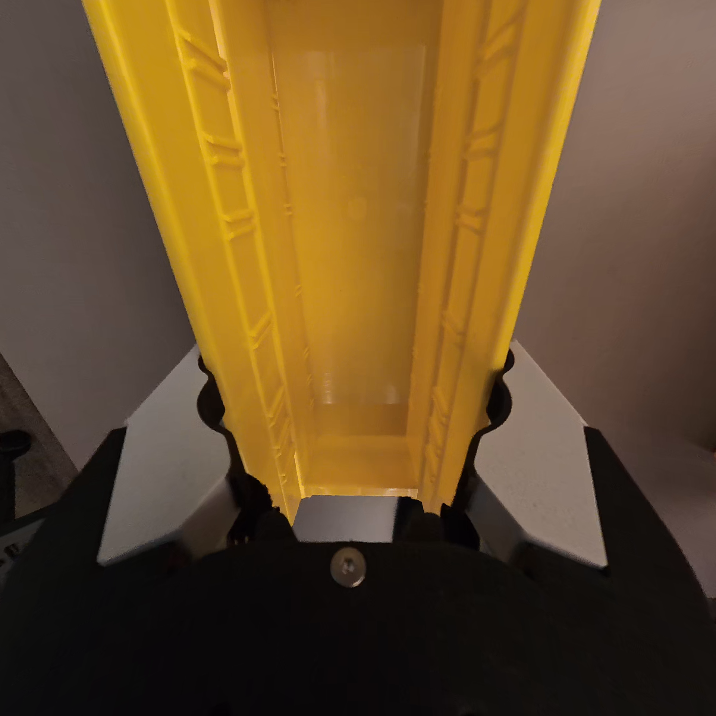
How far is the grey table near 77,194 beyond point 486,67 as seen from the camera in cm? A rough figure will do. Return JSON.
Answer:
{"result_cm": 8}
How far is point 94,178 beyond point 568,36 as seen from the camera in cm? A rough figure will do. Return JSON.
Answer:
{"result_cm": 10}
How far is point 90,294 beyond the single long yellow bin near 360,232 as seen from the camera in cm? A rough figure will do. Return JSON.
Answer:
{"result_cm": 3}
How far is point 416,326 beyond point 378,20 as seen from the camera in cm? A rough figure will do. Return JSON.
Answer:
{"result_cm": 6}
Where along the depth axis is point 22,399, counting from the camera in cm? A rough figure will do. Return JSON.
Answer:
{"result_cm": 123}
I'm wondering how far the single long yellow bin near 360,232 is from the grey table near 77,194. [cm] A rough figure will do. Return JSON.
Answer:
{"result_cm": 16}
